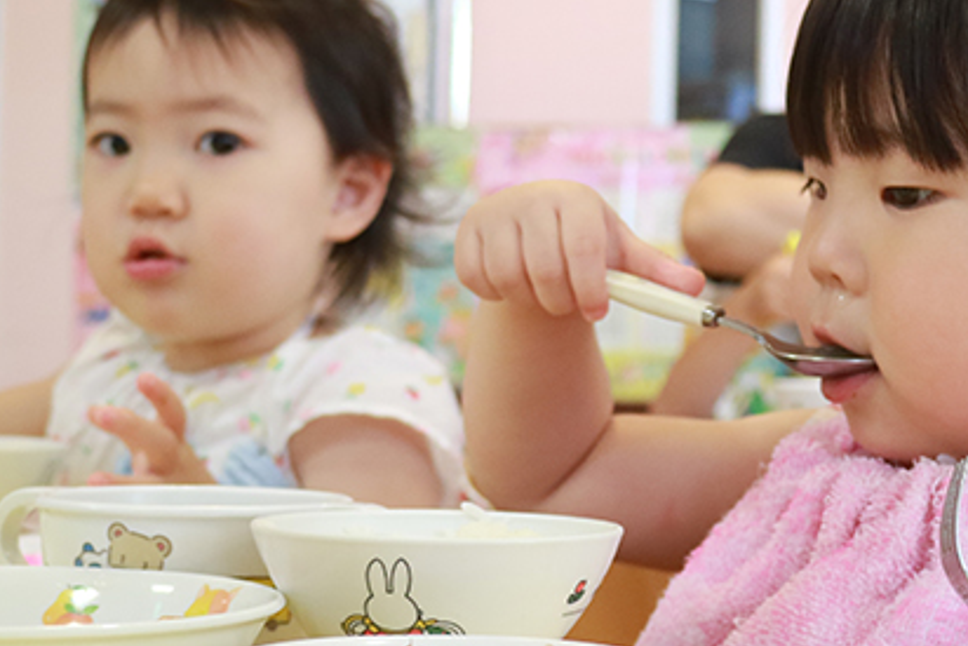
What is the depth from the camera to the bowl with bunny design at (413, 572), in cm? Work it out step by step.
Edges: (255, 544), (617, 549)
Actual size across the line of sight ~ 14.1 cm
Size in the image = sqrt((617 - 255)**2 + (549 - 544)**2) = 362 px
Focal length ~ 1470 px
Depth = focal length * actual size / size in the image = 1470 * 14.1 / 362 = 57.3 cm
